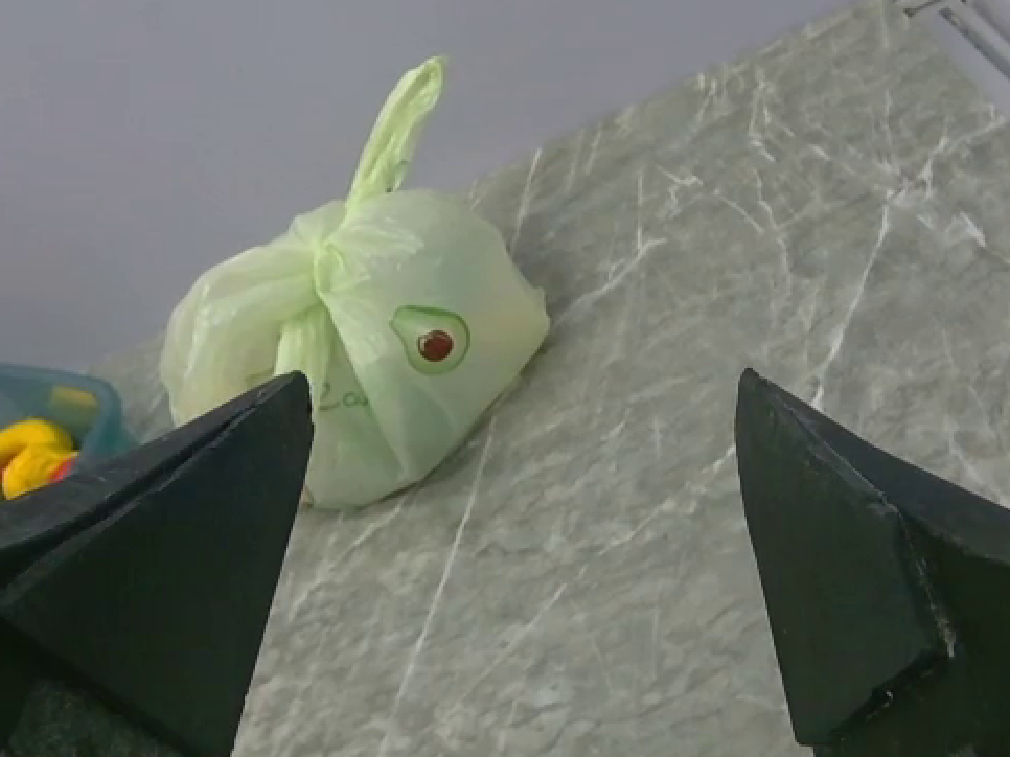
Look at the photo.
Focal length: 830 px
Given a 10 centimetres finger opening, is the green fruit @ x=435, y=335 too wide? Reply YES or NO.
NO

To head to the plastic bag @ x=394, y=297, should the yellow fruit @ x=26, y=433 move down or up in the image?
up

How should the green fruit @ x=435, y=335 be displaced, using the camera's left/right, up/down and forward/back directions, so that it sits where the plastic bag @ x=394, y=297 is? In centimetres, please.
2.7 left / 2.4 up / 0.3 forward

To get the yellow fruit @ x=26, y=433 over to the green fruit @ x=435, y=335, would it have to go right or left in the image?
right

From where the camera sits, is the yellow fruit @ x=26, y=433 farther or closer than the green fruit @ x=435, y=335?
farther

